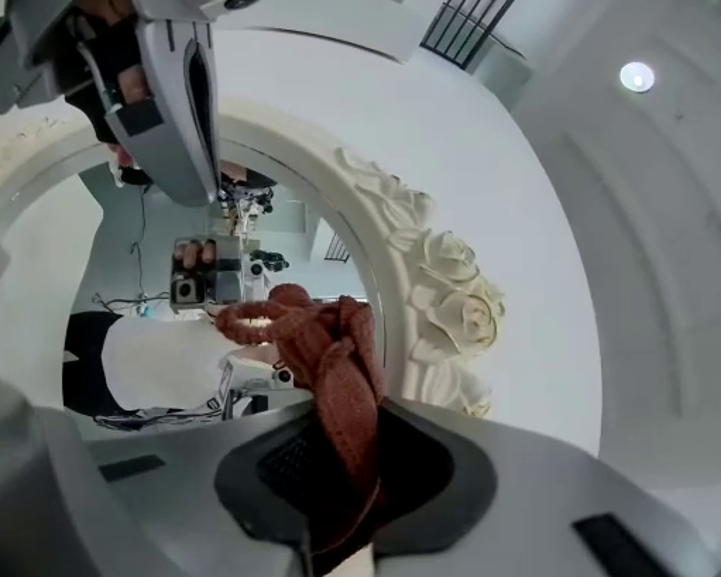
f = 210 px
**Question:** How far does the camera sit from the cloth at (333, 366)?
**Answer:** roughly 3.5 inches

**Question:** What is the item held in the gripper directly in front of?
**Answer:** It is in front of the round mirror.

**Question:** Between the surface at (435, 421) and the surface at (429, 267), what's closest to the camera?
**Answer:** the surface at (435, 421)

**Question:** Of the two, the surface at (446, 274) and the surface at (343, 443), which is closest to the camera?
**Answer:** the surface at (343, 443)

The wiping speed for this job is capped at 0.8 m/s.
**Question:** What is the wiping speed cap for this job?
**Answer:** The wiping speed is capped at 0.8 m/s.

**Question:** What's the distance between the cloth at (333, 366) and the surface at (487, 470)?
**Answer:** roughly 2.6 inches

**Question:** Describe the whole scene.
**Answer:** A grey and black gripper holds a reddish-brown cloth up to a mirror with a cream frame decorated with sculpted roses. The mirror reflects a person in a white top and dark bottoms along with some equipment. Around it are pale walls, a round ceiling light and a dark railing near the top.

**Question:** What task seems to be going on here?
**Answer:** A mirror seems to be getting wiped with a cloth held in a gripper.

